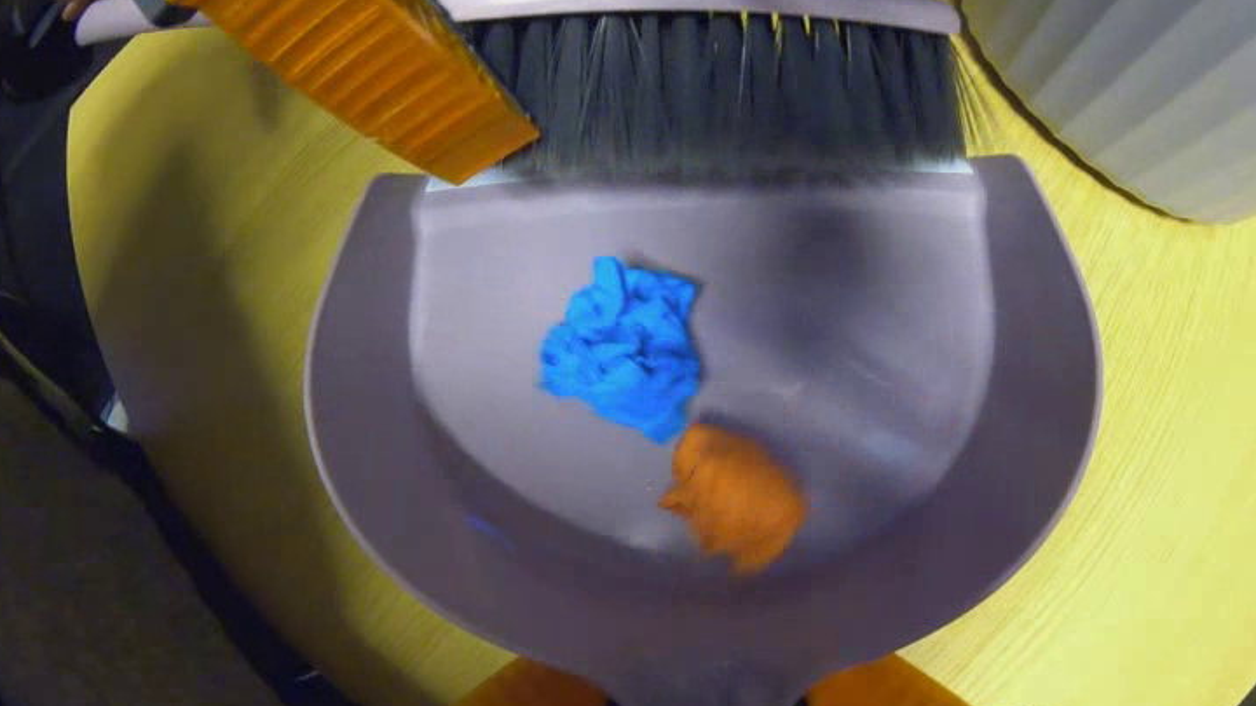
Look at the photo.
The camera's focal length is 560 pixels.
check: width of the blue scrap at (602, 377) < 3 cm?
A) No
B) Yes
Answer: A)
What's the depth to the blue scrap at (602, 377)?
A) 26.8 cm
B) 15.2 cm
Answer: B)
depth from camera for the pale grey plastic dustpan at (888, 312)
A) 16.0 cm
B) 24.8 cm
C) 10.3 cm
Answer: A)
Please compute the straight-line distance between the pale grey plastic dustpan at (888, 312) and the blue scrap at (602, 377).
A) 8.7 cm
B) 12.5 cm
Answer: A)
